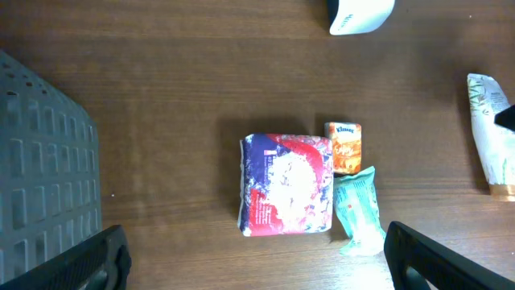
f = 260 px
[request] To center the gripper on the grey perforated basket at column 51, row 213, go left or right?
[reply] Left.
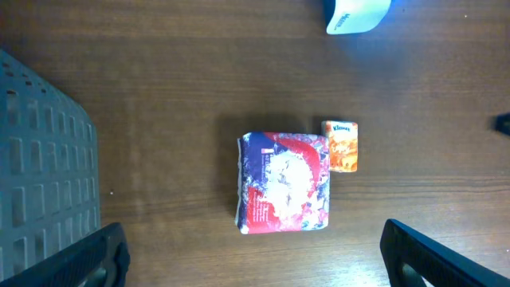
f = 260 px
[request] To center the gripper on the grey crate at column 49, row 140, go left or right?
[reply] Left.
